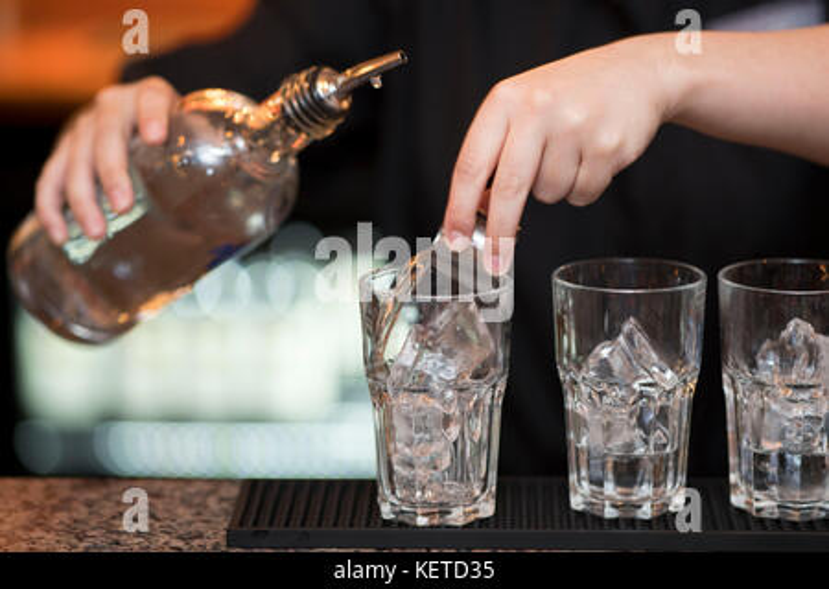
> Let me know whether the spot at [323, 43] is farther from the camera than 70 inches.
No
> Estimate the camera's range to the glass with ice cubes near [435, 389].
It's about 91.1 centimetres away.
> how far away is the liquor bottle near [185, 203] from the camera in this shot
The camera is 104.7 centimetres from the liquor bottle near [185, 203].
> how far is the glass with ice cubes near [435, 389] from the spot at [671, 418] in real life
Roughly 12.3 centimetres.
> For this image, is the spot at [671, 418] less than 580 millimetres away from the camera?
No
